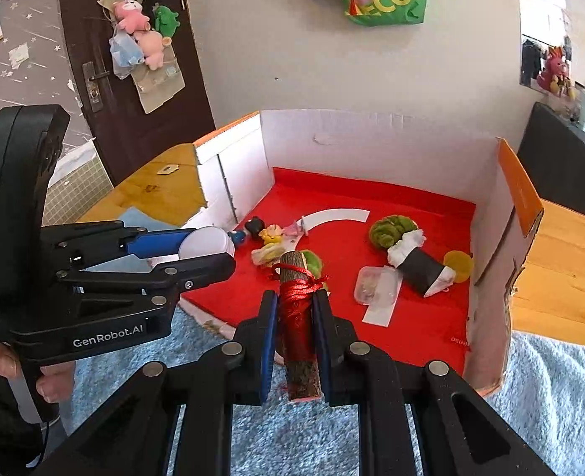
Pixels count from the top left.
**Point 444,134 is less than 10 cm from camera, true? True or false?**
False.

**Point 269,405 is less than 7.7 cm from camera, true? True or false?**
False.

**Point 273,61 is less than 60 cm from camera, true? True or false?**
False.

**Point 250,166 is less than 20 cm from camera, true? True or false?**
False.

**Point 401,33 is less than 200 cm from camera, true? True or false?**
True.

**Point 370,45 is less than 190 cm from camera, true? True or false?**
True.

